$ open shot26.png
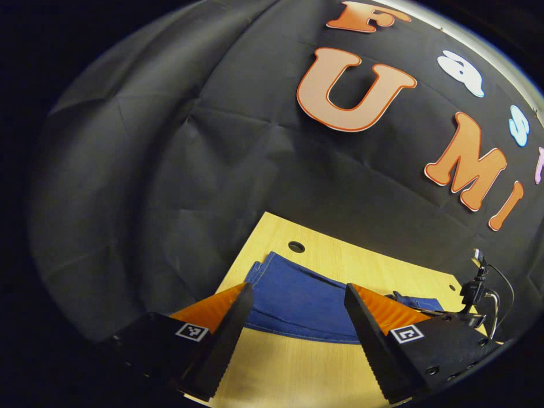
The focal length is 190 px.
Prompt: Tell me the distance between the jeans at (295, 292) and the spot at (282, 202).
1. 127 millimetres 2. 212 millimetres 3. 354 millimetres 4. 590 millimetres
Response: 3.

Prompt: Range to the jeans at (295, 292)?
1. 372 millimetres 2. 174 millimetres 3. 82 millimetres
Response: 1.

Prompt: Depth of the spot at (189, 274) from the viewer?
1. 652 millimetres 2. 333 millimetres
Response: 1.

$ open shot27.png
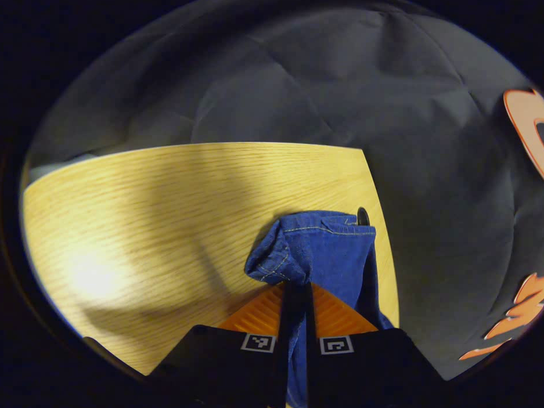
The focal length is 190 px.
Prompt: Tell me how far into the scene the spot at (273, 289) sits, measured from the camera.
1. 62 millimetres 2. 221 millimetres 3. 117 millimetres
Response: 3.

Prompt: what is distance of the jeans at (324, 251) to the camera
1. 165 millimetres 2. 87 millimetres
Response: 1.

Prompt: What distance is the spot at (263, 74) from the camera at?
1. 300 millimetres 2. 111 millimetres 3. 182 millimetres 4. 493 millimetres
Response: 1.

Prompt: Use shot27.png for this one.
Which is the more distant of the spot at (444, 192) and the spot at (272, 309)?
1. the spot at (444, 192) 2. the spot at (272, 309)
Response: 1.

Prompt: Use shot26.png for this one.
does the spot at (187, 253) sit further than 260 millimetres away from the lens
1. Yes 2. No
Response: 1.

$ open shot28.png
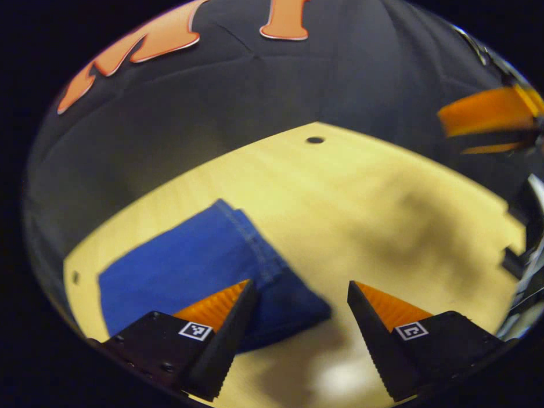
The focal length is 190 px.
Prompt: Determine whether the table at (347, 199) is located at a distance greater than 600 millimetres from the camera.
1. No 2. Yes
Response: 1.

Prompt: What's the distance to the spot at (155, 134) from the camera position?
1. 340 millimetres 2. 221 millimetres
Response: 1.

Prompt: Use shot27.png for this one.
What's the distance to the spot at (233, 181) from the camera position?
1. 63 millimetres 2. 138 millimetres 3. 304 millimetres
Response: 2.

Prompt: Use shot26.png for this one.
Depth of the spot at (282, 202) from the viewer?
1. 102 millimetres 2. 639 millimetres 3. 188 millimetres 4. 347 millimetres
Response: 2.

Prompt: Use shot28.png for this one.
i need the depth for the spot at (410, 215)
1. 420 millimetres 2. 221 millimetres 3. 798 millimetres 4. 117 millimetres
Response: 2.

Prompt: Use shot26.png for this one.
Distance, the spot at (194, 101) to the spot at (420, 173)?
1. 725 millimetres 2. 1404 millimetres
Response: 1.

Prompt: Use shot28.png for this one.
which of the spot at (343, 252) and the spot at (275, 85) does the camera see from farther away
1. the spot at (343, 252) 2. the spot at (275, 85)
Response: 2.

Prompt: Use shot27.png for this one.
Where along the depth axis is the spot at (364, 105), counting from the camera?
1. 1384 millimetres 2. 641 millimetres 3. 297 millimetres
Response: 3.

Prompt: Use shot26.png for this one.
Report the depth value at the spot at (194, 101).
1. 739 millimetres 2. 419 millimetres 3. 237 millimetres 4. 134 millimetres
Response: 2.

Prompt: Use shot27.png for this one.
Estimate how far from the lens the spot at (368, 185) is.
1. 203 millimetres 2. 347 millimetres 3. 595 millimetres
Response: 2.

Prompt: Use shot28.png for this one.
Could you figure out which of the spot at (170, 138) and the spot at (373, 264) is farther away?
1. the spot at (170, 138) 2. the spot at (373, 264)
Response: 1.

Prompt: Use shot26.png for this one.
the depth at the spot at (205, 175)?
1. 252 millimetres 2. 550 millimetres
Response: 2.

